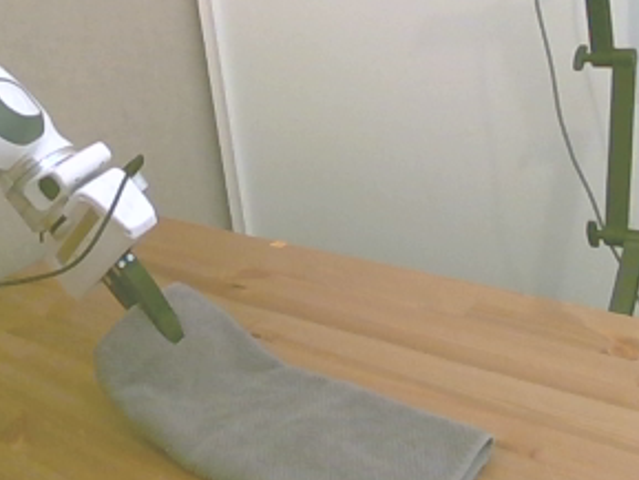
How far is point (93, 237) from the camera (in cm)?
86.9
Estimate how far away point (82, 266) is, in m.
0.91
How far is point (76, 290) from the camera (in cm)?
94.7
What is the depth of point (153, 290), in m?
0.89
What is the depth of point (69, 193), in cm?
84.3
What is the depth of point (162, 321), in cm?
88.1
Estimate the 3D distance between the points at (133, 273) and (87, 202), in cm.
9.1
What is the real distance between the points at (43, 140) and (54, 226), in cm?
8.8
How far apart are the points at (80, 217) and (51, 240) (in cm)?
7.6
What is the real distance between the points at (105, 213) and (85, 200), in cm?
2.6
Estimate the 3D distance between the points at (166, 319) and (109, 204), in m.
0.15
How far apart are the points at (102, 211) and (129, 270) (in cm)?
8.1
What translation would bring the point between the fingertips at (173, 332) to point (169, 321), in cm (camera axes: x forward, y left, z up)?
-0.7, 0.4, 1.3
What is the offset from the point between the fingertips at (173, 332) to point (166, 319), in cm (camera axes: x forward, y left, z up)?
-0.8, 0.6, 1.5
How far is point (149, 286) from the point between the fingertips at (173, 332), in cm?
5.5
